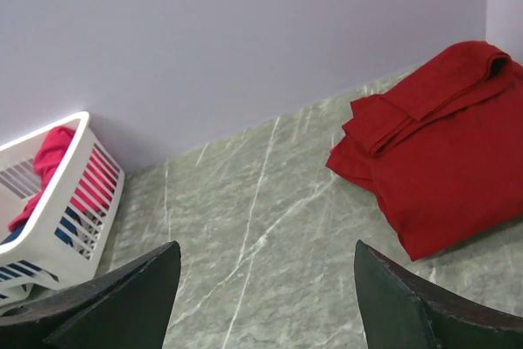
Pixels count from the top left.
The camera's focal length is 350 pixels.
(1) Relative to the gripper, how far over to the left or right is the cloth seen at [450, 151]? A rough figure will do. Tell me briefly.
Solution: For the cloth seen at [450, 151]: 19 cm to the right.
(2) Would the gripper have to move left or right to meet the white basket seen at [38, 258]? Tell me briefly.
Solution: Going by the photo, left.
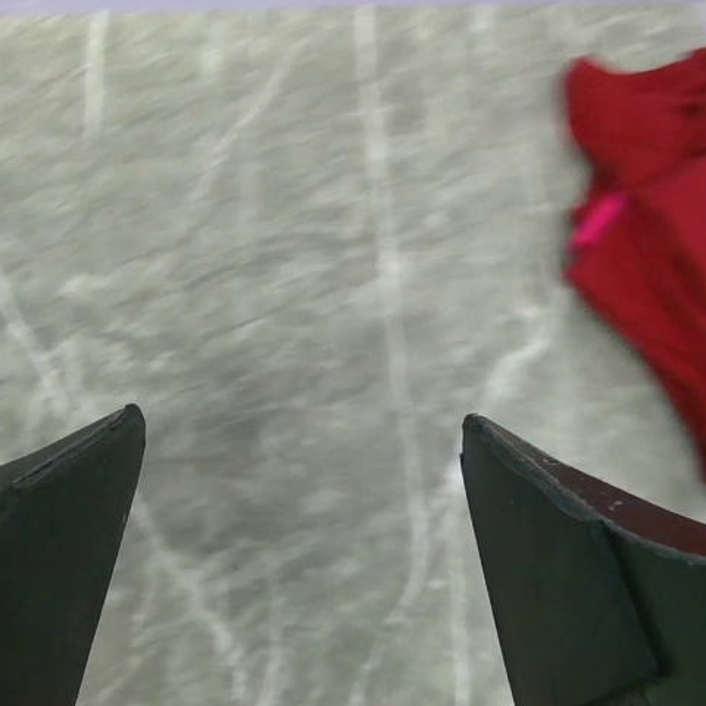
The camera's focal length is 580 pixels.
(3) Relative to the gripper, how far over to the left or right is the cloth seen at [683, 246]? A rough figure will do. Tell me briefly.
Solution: For the cloth: 21 cm to the right.
